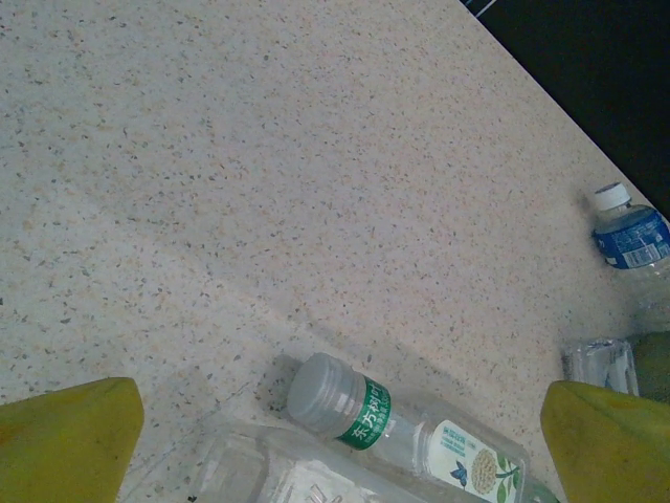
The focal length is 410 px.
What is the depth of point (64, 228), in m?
0.215
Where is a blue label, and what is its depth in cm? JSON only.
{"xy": [639, 245], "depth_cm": 43.0}
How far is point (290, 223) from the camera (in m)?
0.283
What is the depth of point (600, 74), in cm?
46.6
